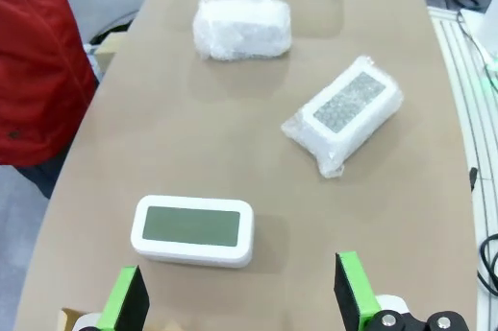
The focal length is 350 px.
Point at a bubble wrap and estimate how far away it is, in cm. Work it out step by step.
Pixel: (344, 114)
Edge pixels: (323, 89), (367, 138)
Span in the image = √((367 − 323)² + (138 − 89)²) = 66 px
Real span ≈ 8.5 cm
Depth = focal length × real span ÷ span in the image = 350 × 8.5 ÷ 66 = 45.1 cm
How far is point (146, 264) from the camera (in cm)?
41.3
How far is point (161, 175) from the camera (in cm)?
46.9
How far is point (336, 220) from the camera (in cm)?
41.5
